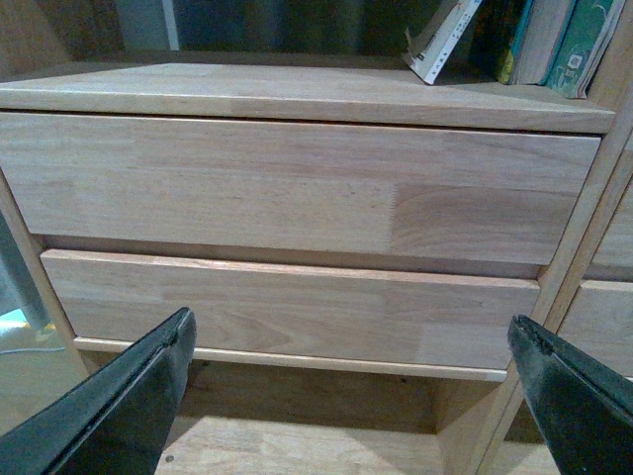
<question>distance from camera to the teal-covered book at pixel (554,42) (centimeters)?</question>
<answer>approximately 38.4 centimeters</answer>
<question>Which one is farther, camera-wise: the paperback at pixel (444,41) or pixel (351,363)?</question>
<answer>pixel (351,363)</answer>
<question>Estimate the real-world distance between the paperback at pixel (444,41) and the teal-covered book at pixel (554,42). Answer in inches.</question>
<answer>approximately 4.2 inches</answer>
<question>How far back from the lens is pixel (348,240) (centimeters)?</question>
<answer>approximately 40.1 centimeters</answer>
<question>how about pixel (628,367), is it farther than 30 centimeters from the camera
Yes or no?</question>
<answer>yes</answer>
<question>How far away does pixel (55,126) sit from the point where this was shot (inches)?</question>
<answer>approximately 14.2 inches</answer>
